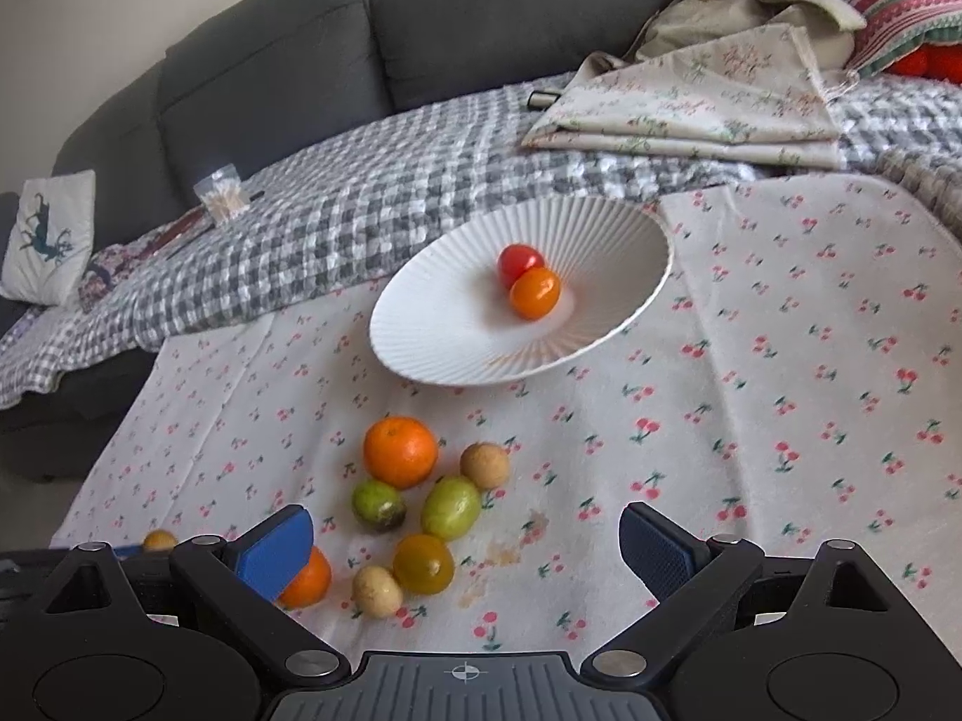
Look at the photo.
Measured along the camera's axes, the move that sends the white ribbed plate at (444, 325) to where the orange tomato at (534, 293) is comes to 64 millimeters to the right, 20 millimeters up and 27 millimeters back.
the on-screen vertical direction for getting the orange tomato at (534, 293) to the yellowish fruit at (484, 464) is down
